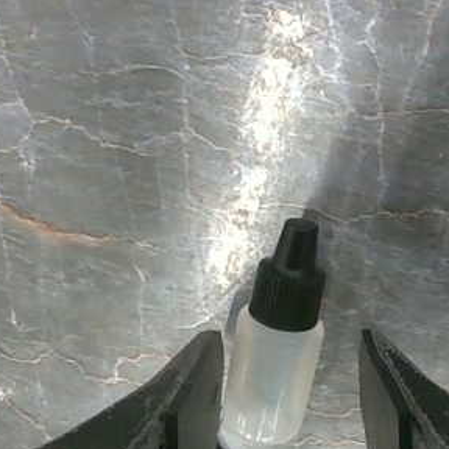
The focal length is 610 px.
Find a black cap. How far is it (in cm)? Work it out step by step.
Position in the image: (287, 298)
Opposite edges: (279, 330), (304, 219)
Apparent size = sqrt((304 - 279)^2 + (330 - 219)^2) = 114 px
True size: about 2.6 cm
Distance from the camera = focal length * true size / apparent size = 610 * 2.6 / 114 = 13.9 cm
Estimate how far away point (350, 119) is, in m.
0.14
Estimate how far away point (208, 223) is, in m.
0.15
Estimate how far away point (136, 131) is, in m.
0.15
